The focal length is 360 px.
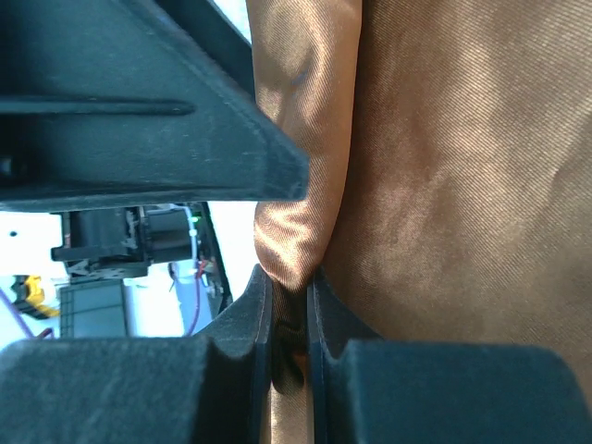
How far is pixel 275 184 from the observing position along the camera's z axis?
0.094 m

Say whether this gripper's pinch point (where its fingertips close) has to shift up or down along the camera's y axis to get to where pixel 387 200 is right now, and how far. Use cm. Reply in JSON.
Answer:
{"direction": "up", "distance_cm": 2.7}

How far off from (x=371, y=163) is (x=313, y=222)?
28mm

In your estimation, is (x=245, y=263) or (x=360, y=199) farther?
(x=245, y=263)

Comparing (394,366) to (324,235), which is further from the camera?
(324,235)

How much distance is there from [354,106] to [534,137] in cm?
5.9

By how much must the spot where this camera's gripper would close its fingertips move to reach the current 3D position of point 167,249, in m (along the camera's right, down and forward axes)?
(-0.142, 0.007, 0.255)

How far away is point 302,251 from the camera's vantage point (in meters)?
0.116

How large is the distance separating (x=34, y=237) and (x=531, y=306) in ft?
1.264

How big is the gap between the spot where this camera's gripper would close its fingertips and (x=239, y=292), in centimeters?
18.6

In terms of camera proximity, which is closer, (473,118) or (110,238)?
(473,118)

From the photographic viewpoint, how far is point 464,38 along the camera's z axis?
0.288 feet

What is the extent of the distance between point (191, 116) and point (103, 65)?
0.073 feet

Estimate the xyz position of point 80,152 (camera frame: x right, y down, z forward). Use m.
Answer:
(-0.055, -0.019, 0.091)

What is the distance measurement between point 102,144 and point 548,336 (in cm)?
11.3

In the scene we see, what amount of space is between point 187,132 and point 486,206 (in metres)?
0.075

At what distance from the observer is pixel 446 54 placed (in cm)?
9.3

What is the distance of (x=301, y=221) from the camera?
0.379 feet

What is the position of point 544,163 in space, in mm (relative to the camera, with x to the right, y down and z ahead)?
(52, -13, 75)

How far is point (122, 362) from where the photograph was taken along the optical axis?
0.033 metres

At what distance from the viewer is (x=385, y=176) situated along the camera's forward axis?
11.5 centimetres

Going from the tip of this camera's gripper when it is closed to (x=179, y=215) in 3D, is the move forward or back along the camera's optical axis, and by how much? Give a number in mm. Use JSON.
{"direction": "forward", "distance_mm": 265}

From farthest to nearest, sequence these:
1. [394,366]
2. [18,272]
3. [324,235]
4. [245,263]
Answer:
[18,272], [245,263], [324,235], [394,366]

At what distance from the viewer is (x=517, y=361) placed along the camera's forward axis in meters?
0.033

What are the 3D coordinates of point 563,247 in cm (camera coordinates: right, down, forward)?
(5.4, 0.4, 7.3)

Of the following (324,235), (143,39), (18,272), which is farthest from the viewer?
(18,272)

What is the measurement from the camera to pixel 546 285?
0.252 ft
